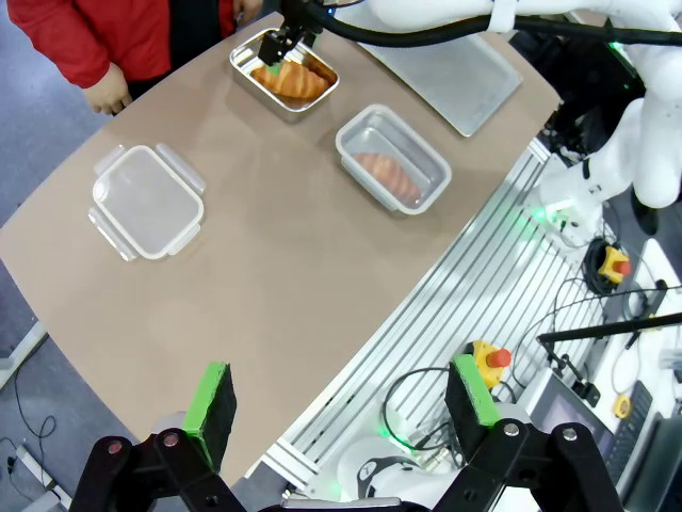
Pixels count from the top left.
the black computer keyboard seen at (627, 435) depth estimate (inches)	31
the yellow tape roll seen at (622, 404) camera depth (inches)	31
